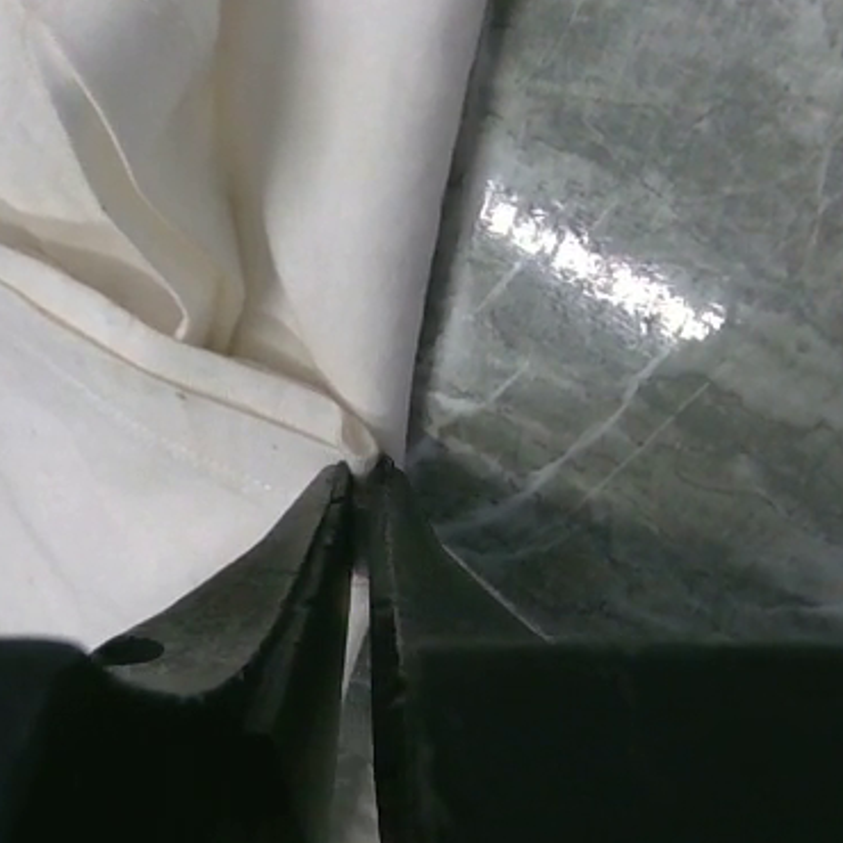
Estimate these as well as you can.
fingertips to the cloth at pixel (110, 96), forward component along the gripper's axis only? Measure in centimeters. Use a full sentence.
Along where the gripper points, the separation between its tips and the cloth at pixel (110, 96) is 4.5cm.
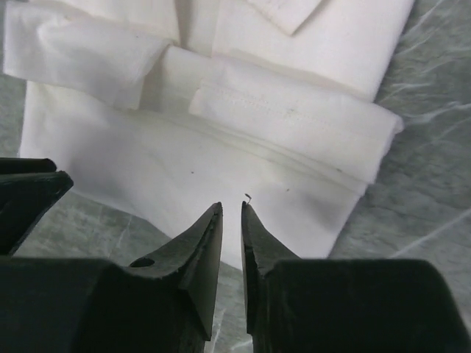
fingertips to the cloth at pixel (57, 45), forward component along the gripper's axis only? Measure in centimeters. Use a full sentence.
Along where the gripper points, the separation between its tips and the cloth at pixel (57, 45) is 11.5cm.
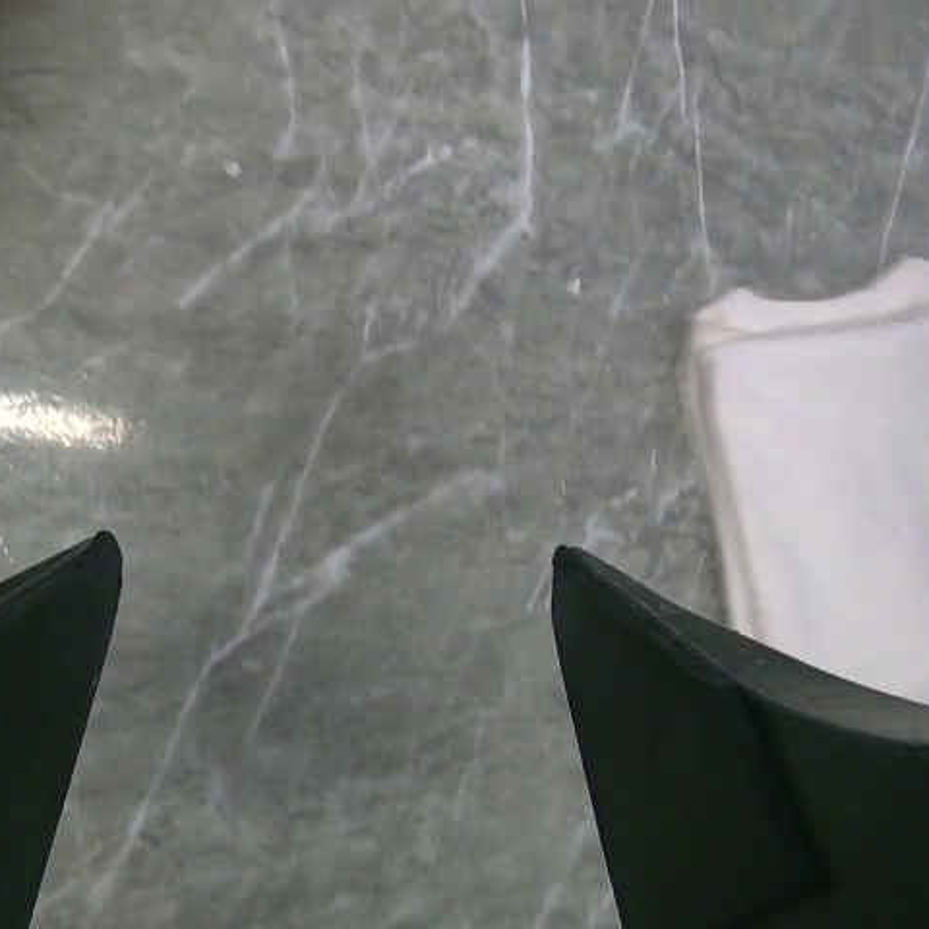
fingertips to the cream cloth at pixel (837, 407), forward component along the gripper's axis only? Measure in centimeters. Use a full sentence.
Along where the gripper points, the separation between its tips and the cream cloth at pixel (837, 407) is 22.9cm.
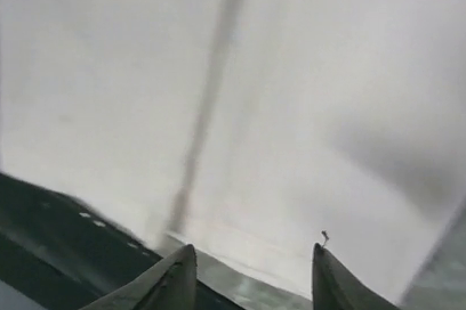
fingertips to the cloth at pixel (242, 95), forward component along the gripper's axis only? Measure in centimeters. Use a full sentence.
Along where the gripper points, the separation between its tips and the cloth at pixel (242, 95) is 9.8cm.
